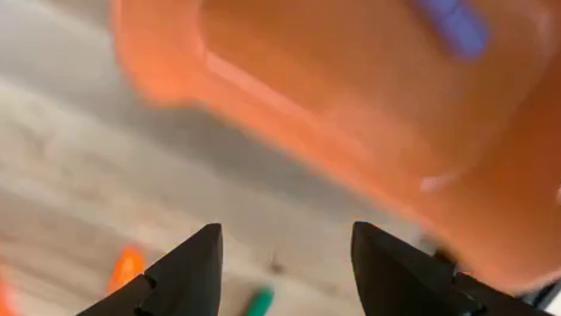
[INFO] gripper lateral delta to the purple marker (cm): right 8
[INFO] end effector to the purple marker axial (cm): 10
